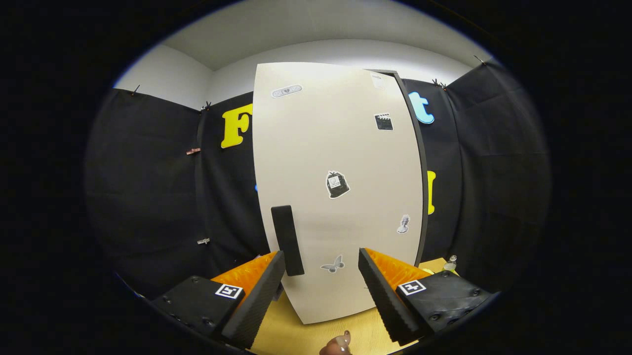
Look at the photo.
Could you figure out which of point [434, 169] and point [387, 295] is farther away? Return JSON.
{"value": "point [434, 169]"}
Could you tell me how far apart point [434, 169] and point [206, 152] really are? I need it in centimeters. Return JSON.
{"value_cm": 146.5}
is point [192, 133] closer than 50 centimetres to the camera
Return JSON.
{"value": false}
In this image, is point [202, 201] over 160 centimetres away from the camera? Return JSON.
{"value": false}
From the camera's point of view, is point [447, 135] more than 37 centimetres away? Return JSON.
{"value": true}
